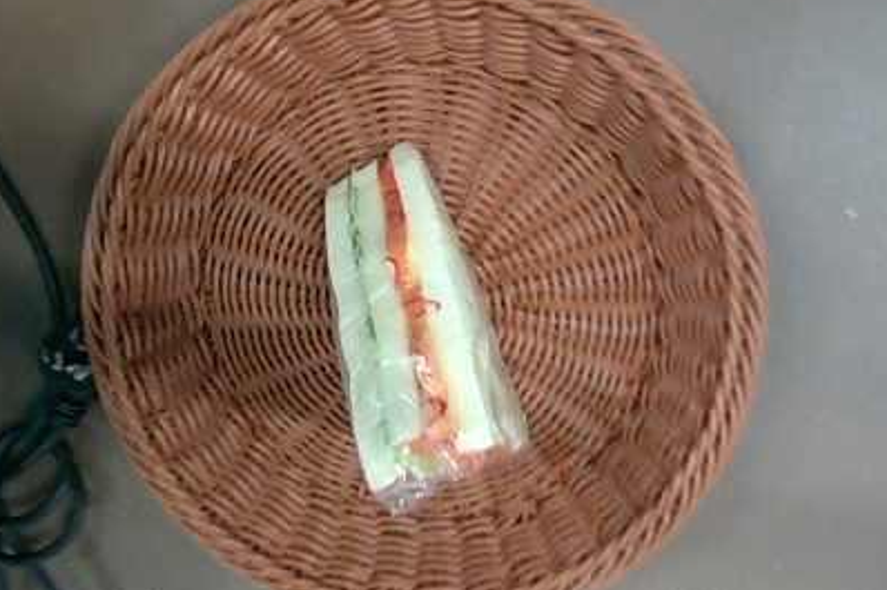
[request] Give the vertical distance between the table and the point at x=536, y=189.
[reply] 1.9cm
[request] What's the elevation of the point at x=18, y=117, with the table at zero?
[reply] 0.0cm
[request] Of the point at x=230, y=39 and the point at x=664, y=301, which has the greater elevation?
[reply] The point at x=230, y=39
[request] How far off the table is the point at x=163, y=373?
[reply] 3.7cm
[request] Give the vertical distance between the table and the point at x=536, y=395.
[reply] 1.9cm
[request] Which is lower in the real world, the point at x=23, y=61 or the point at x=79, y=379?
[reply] The point at x=23, y=61
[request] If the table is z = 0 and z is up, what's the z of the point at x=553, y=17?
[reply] 5.9cm
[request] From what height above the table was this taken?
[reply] 41.4cm
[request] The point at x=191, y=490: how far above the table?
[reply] 5.0cm
